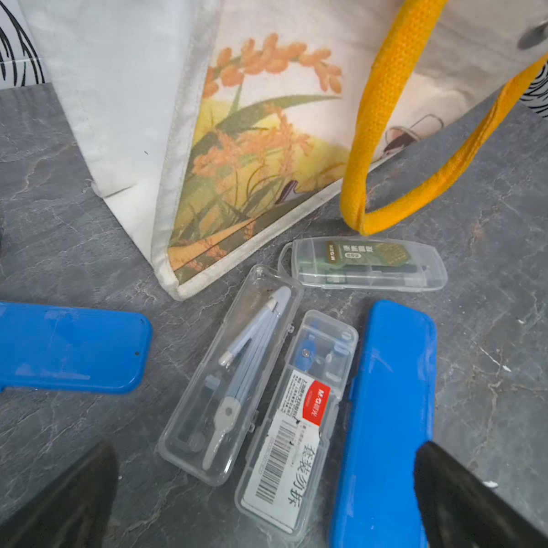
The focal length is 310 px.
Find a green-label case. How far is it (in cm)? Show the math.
Position in the image: (366, 264)
Edges: (278, 261), (445, 266)
Size in pixels = √((445 - 278)² + (266 - 261)²) = 167 px
Actual size ≈ 14.2 cm
Distance from the camera = focal length × actual size / size in pixels = 310 × 14.2 / 167 = 26.4 cm
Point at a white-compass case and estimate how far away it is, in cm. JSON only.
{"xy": [231, 375], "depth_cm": 20.4}
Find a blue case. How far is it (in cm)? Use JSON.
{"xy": [384, 417], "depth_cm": 19.5}
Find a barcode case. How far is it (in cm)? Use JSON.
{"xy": [299, 422], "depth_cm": 18.8}
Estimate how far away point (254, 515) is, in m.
0.163
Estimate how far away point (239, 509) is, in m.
0.166
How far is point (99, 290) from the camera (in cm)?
23.7
